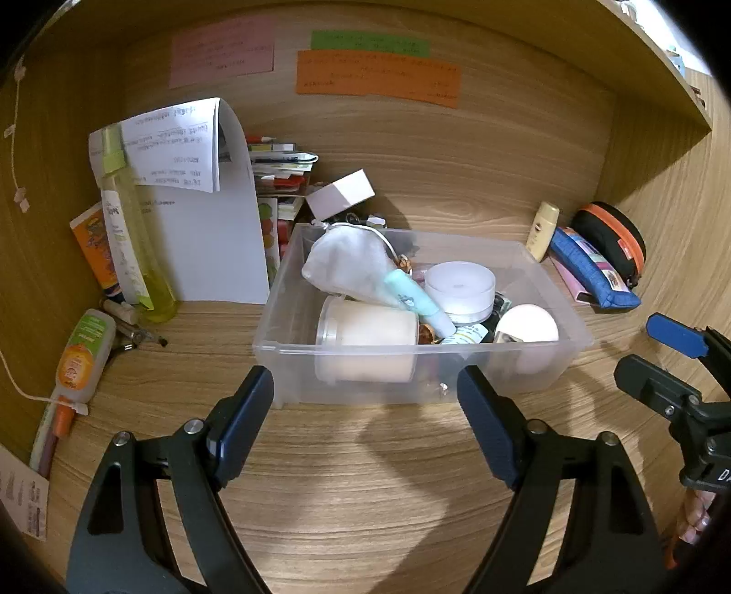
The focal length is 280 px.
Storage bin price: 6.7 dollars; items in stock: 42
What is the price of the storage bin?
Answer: 6.7 dollars
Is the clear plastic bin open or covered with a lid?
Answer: Open, with no lid on
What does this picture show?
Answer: A dark gripper reaches toward a clear plastic bin of jars and other small items on a wooden shelf, with bottles, papers and pouches around it.
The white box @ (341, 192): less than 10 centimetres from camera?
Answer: No
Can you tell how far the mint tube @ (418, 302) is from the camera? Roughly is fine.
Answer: 21 centimetres
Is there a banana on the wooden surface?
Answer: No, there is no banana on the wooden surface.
